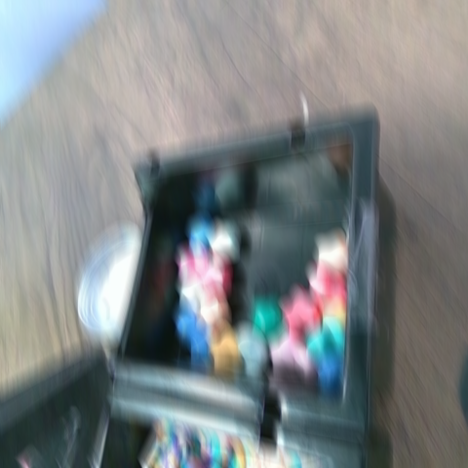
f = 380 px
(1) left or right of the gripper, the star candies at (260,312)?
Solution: left
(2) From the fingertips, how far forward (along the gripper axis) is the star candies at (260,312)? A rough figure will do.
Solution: 0.11 m
